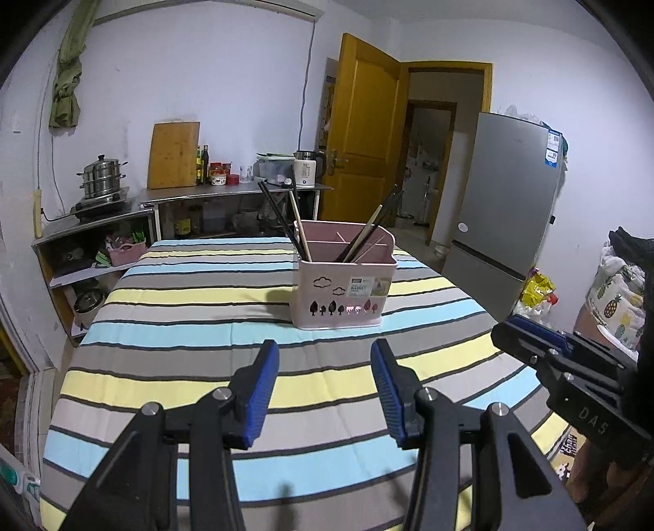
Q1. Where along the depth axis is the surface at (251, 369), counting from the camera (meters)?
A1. About 0.094 meters.

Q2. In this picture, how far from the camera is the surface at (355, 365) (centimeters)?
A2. Looks like 31.7 centimeters.

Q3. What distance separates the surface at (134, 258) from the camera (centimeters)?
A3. Somewhere near 100.2 centimeters.

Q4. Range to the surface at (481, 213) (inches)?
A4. I'd estimate 42.5 inches.

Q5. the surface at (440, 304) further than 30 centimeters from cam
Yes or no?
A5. yes

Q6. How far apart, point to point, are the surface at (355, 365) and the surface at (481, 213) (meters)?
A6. About 1.178 meters, straight-line.

